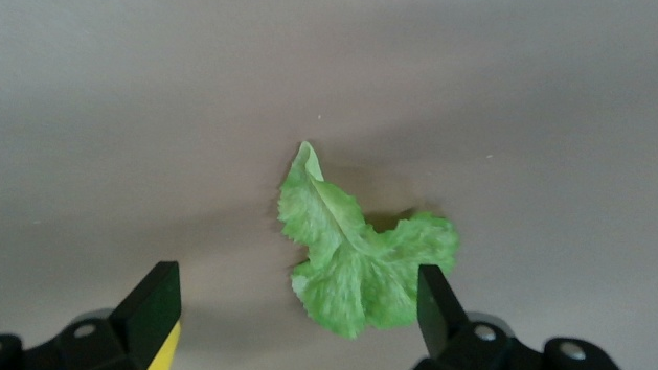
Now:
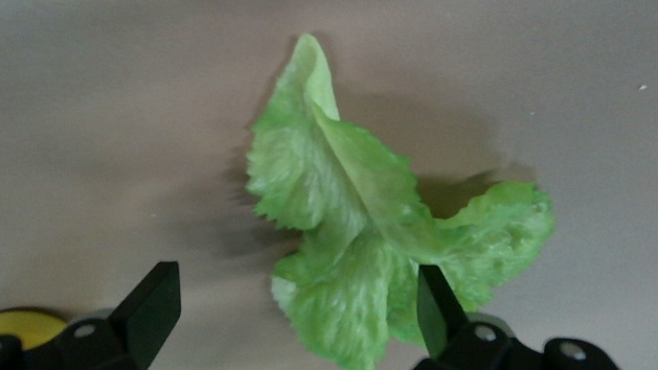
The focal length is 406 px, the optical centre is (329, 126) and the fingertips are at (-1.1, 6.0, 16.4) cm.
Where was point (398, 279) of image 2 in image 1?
[366, 276]
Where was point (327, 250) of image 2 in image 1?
[322, 257]
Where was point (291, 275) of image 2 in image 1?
[303, 273]
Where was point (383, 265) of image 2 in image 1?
[356, 266]
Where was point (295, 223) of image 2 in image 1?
[303, 240]
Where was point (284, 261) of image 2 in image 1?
[298, 266]
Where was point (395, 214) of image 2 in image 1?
[355, 230]
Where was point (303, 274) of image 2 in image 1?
[310, 273]
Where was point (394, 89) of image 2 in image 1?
[351, 164]
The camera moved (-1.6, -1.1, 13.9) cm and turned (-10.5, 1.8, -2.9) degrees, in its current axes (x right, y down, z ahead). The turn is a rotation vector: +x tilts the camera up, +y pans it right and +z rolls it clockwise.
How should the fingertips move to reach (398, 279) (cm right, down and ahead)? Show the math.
Same point in image 1: (366, 276)
Lens distortion: small
With the camera's turn undone = (366, 276) rotated by (10.5, -1.8, 2.9) degrees = (346, 197)
Disparity in y = 197 - 279 = -82 px
Pixels from centre = 197 - 126 = 71 px
Depth = (focal length * move down - pixels from centre * move ahead) / disparity = (406 * (-1.1) - 71 * 13.9) / (-82) = (-446.6 - 986.9) / (-82) = -1433.5 / (-82) = 17.5 cm
Right of the camera = (x - centre x) * depth / focal length = (398 - 329) * 17.5 / 406 = 3.0 cm
Down from the camera = (y - centre y) * depth / focal length = (279 - 126) * 17.5 / 406 = 6.6 cm
Offset = (right, down, depth) - fingertips = (3.0, 6.6, 17.5) - (-1.1, 6.0, 16.4) = (4.1, 0.6, 1.1) cm
Between the fingers? maybe
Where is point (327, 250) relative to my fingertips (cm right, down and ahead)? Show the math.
Same point in image 1: (322, 257)
Lens distortion: small
With the camera's turn undone = (322, 257) rotated by (10.5, -1.8, 2.9) degrees = (305, 178)
Disparity in y = 178 - 250 = -72 px
Pixels from centre = 178 - 126 = 52 px
Depth = (focal length * move down - pixels from centre * move ahead) / disparity = (406 * (-1.1) - 52 * 13.9) / (-72) = (-446.6 - 722.8) / (-72) = -1169.4 / (-72) = 16.2 cm
Right of the camera = (x - centre x) * depth / focal length = (327 - 329) * 16.2 / 406 = -0.1 cm
Down from the camera = (y - centre y) * depth / focal length = (250 - 126) * 16.2 / 406 = 4.9 cm
Offset = (right, down, depth) - fingertips = (-0.1, 4.9, 16.2) - (-1.1, 6.0, 16.4) = (1.0, -1.1, -0.2) cm
Between the fingers? yes
